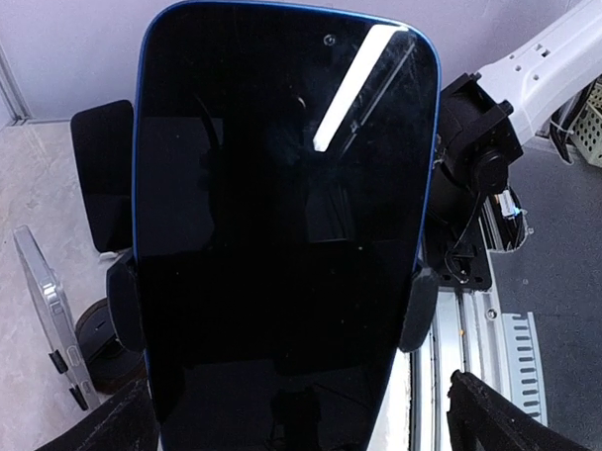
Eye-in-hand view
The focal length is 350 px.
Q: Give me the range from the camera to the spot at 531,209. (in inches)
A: 14.9 inches
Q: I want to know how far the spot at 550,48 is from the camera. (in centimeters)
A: 20.9 centimeters
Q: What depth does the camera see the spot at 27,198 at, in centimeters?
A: 37.6 centimeters
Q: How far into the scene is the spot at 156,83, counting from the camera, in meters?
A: 0.068 meters
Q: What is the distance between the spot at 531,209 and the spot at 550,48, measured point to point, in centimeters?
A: 22.6 centimeters
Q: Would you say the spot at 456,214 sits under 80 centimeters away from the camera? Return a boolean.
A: True
